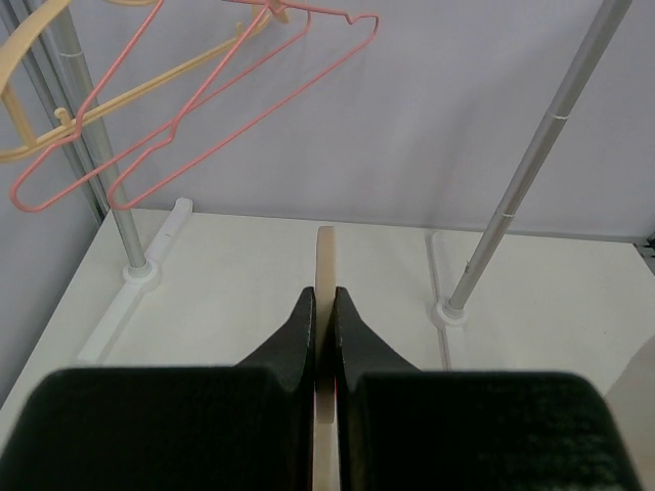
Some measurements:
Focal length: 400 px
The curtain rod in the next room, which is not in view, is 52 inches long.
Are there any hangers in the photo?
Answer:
Yes, there are hangers in the upper left.
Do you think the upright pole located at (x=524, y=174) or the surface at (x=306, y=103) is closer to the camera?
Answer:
The upright pole located at (x=524, y=174)
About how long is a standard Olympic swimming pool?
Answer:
A standard Olympic swimming pool is about 50 metres long.
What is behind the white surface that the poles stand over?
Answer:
A plain pale grey backdrop
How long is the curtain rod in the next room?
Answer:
The curtain rod in the next room is 52 inches long.
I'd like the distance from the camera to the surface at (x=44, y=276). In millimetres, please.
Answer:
Roughly 622 mm
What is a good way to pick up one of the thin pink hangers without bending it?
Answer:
Grip it gently near the top
